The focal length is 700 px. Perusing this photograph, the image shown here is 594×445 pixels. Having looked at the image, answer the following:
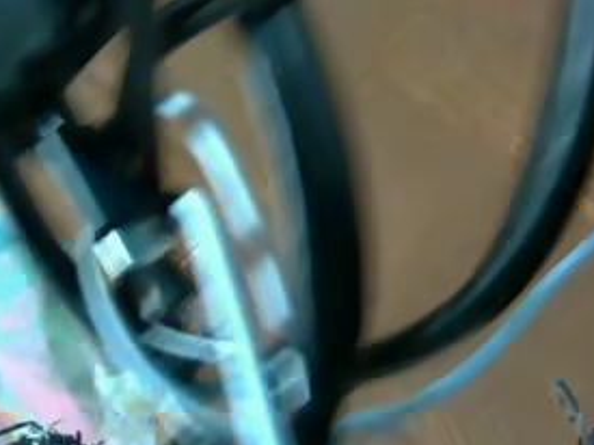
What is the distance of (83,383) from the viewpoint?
105.1 cm

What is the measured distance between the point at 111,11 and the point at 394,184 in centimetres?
60.9

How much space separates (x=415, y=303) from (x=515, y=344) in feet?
0.375

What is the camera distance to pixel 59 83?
4.20 inches

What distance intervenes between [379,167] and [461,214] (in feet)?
0.558

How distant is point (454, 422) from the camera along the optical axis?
45.3 centimetres

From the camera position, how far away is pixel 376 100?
0.853 m

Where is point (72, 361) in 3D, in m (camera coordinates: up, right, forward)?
(-0.207, -0.333, 1.031)

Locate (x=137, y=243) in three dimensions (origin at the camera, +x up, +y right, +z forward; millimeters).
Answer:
(-3, -25, 108)

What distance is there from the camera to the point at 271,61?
7.8cm

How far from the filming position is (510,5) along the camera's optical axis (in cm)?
75.3

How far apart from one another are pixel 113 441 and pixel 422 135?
28.23 inches

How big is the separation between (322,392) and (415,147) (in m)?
0.651

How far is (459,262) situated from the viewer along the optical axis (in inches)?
21.67

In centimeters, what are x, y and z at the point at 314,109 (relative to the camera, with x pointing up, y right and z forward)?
(1.2, 0.2, 7.7)

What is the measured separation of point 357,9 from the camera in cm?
89.2

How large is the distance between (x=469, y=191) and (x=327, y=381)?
54.0 centimetres

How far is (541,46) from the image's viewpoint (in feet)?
2.167
